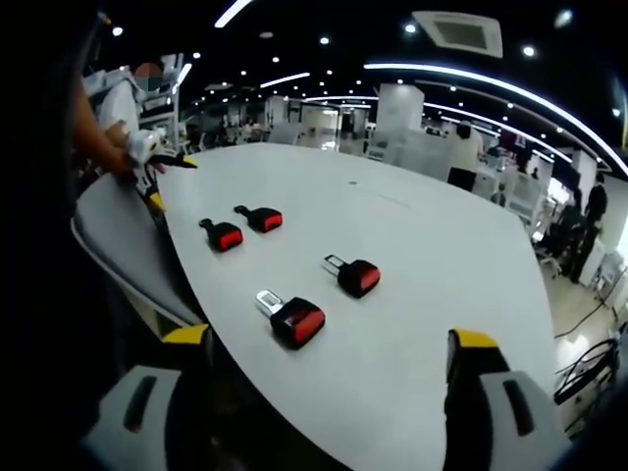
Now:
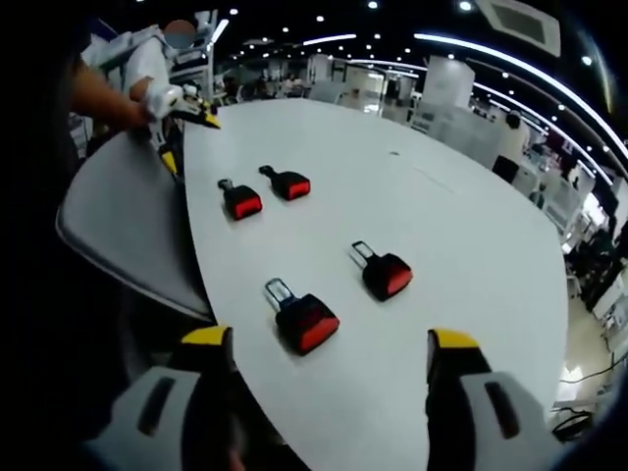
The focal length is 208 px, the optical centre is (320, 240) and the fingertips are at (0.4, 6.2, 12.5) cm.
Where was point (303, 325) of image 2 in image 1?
[294, 320]
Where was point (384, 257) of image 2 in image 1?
[353, 264]
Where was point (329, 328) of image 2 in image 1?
[316, 321]
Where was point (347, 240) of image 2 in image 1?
[320, 256]
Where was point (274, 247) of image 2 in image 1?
[258, 269]
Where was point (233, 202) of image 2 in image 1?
[216, 236]
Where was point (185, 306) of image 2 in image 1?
[187, 321]
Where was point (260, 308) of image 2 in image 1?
[254, 317]
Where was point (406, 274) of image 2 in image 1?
[375, 272]
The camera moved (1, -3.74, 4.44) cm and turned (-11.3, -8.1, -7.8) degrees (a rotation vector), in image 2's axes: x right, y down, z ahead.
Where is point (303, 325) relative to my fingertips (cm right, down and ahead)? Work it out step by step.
In image 1: (294, 320)
Lens distortion: small
Without the rotation = (294, 320) rotated by (11.3, 8.1, 7.8) degrees = (317, 273)
Parallax in y = 273 − 325 = -52 px
Pixels from centre = 273 − 240 = 33 px
Depth = (focal length × move down − pixels from centre × move ahead) / parallax = (208 × (-3.74) − 33 × 4.44) / (-52) = (-777.92 − 146.52) / (-52) = -924.44 / (-52) = 17.8 cm
Right of the camera ≈ -1.6 cm
Down from the camera ≈ 7.8 cm
Offset = (right, down, depth) − fingertips = (-1.6, 7.8, 17.8) − (0.4, 6.2, 12.5) = (-2.0, 1.6, 5.3) cm
Between the fingers? no
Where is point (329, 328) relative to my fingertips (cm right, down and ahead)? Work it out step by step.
In image 1: (316, 321)
Lens distortion: small
Without the rotation = (316, 321) rotated by (11.3, 8.1, 7.8) degrees = (337, 278)
Parallax in y = 278 − 328 = -50 px
Pixels from centre = 278 − 240 = 38 px
Depth = (focal length × move down − pixels from centre × move ahead) / parallax = (208 × (-3.74) − 38 × 4.44) / (-50) = (-777.92 − 168.72) / (-50) = -946.64 / (-50) = 18.9 cm
Right of the camera ≈ 0.8 cm
Down from the camera ≈ 8.5 cm
Offset = (right, down, depth) − fingertips = (0.8, 8.5, 18.9) − (0.4, 6.2, 12.5) = (0.4, 2.3, 6.4) cm
Between the fingers? no
